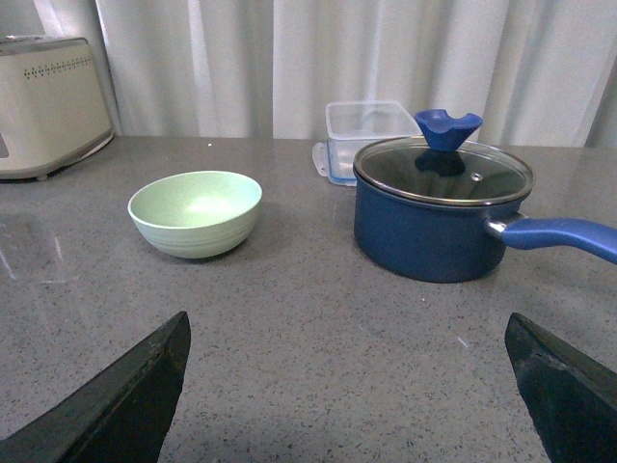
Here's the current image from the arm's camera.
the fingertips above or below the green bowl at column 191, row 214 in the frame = Below.
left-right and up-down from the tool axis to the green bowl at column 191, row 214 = Left by 0.145 m; down by 0.130 m.
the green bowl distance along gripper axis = 0.319 m.
